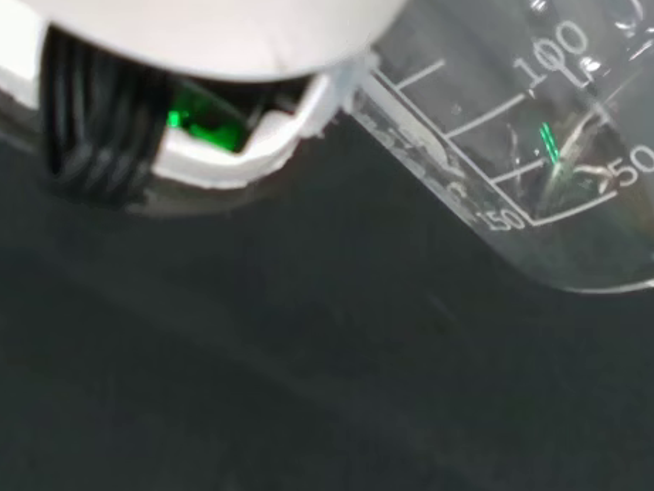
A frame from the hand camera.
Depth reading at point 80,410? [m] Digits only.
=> 0.257
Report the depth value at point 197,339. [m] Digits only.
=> 0.267
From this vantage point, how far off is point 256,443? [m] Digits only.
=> 0.263
